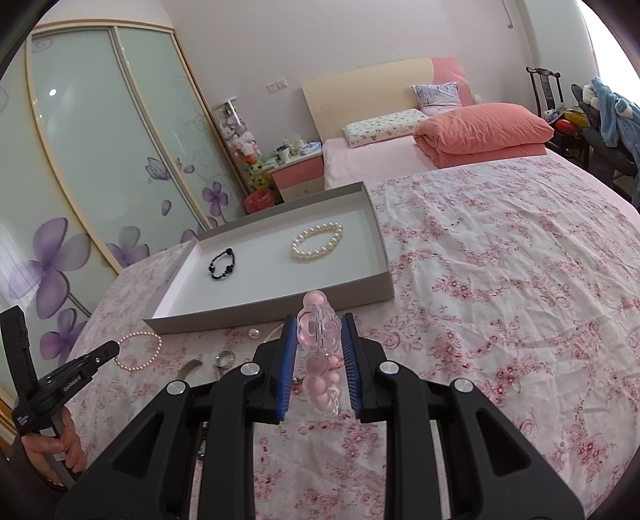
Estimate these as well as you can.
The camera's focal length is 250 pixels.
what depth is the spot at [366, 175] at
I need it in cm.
119.9
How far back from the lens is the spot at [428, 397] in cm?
6.7
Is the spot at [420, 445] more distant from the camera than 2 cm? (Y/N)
Y
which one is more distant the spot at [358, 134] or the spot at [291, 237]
spot at [358, 134]
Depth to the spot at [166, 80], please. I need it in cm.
127.3
